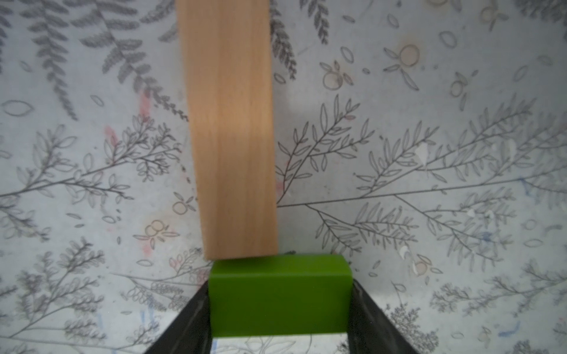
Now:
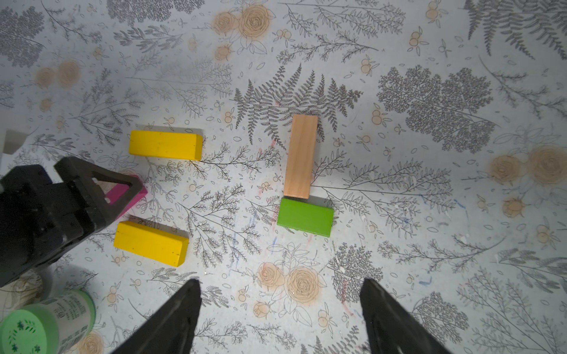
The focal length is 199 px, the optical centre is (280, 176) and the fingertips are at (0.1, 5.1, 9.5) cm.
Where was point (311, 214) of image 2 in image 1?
[292, 296]
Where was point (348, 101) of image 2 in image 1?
out of view
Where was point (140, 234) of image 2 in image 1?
out of view
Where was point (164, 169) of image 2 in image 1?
out of view
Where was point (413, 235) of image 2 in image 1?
[498, 262]
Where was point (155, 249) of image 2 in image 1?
out of view
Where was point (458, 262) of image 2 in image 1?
[564, 286]
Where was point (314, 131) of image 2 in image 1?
[264, 46]
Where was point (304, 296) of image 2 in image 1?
out of view
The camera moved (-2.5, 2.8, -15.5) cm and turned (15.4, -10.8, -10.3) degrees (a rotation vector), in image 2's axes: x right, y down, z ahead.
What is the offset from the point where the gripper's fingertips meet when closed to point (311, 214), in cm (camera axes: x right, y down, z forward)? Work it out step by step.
Match in image 1: (292, 296)
Lens distortion: small
With the camera's turn undone = (292, 296) rotated by (-15.4, 10.8, 10.3) degrees = (305, 394)
Shift in y = 394 - 214 = 180 px
Pixels from centre = 394 - 176 = 218 px
Depth = (focal length * move down - pixels from centre * move ahead) / shift = (199 * 2.8 - 218 * (-15.5)) / 180 = (557.2 - (-3379)) / 180 = 3936.2 / 180 = 21.9 cm
Right of the camera ~ 3.3 cm
Down from the camera ~ 3.9 cm
From the fingertips = (right, down, depth) - fingertips = (3.3, 3.9, 21.9) - (0.1, 5.1, 9.5) = (3.2, -1.2, 12.4) cm
Between the fingers? no
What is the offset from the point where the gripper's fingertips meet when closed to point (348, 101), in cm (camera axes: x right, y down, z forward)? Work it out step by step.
Match in image 1: out of view, so can't triangulate
Depth ~ 24.0 cm
Right of the camera ~ 8.1 cm
Down from the camera ~ -8.5 cm
From the fingertips = (right, down, depth) - fingertips = (8.1, -8.5, 24.0) - (0.1, 5.1, 9.5) = (8.0, -13.6, 14.5) cm
Between the fingers? no
